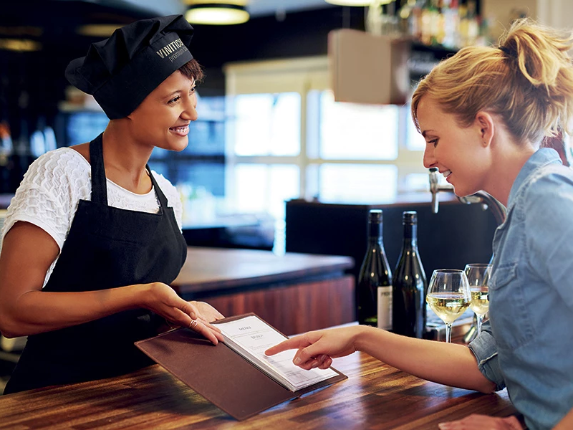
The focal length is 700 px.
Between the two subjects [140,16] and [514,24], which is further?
[140,16]

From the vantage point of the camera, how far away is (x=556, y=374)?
118 cm

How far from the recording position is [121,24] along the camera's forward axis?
24.3 feet

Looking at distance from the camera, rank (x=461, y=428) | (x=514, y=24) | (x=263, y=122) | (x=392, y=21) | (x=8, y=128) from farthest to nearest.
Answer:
(x=263, y=122)
(x=8, y=128)
(x=392, y=21)
(x=514, y=24)
(x=461, y=428)

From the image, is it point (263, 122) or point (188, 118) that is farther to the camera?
point (263, 122)

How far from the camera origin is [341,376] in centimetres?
155

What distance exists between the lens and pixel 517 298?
1201 millimetres

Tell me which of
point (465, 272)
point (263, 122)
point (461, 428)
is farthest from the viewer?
point (263, 122)

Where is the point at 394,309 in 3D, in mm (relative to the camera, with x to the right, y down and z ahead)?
(300, 264, 1954)

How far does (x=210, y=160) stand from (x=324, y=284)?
5.69m

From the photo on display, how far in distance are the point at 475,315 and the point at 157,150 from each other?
6650mm

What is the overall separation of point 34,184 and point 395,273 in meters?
0.98

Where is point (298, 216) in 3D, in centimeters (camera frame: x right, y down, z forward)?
(6, 1, 339)

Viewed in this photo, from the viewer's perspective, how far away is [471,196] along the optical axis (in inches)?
83.8

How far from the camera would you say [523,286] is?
1.19 m

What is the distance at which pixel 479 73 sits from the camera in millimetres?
1351

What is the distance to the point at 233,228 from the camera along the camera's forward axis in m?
6.62

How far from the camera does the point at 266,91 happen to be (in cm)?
828

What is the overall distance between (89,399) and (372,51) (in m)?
3.32

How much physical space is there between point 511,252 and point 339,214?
1.97m

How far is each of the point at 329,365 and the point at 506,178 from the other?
530 millimetres

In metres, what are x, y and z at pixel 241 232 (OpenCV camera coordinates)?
(-0.43, 0.17, 6.67)

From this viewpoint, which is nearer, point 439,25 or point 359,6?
point 439,25
